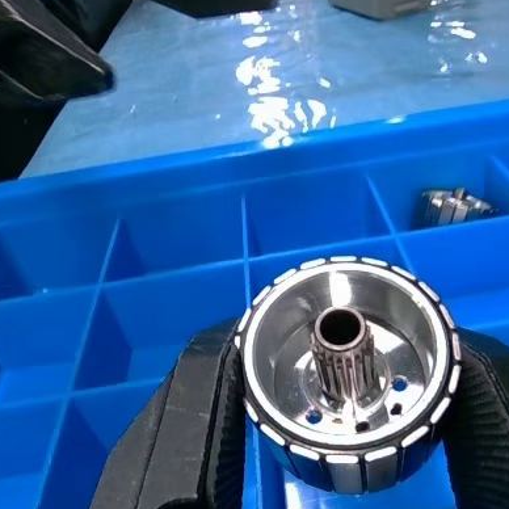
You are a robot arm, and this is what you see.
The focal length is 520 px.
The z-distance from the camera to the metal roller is 81 mm.
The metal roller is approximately 34 mm in width.
